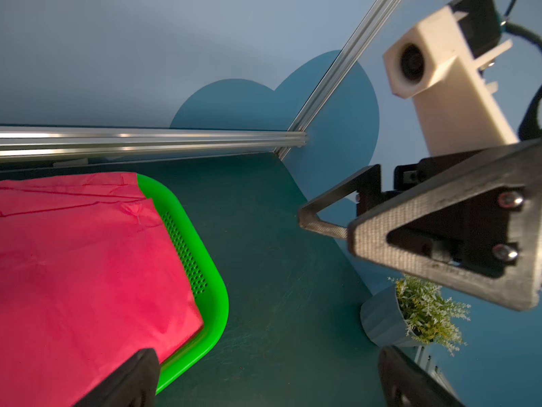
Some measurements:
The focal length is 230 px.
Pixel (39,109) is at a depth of 33.1 cm.
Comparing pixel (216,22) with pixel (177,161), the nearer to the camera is pixel (216,22).
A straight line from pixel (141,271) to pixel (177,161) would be 29.1 cm long.
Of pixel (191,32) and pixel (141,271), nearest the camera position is pixel (141,271).
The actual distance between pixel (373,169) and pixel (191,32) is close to 36.1 cm.
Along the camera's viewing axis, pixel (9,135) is 29.1 cm out.
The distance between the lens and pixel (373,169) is 17.7 cm.
